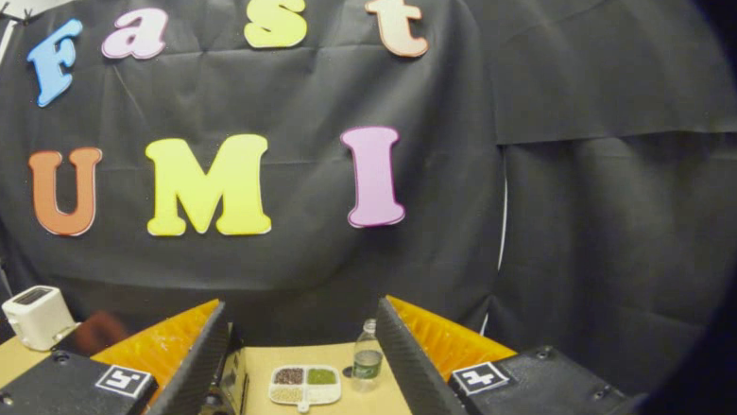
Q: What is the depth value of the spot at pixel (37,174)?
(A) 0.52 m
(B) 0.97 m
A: (A)
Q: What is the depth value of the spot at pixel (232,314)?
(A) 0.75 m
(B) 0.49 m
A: (A)
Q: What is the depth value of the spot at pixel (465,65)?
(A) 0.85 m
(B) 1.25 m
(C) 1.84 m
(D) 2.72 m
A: (A)
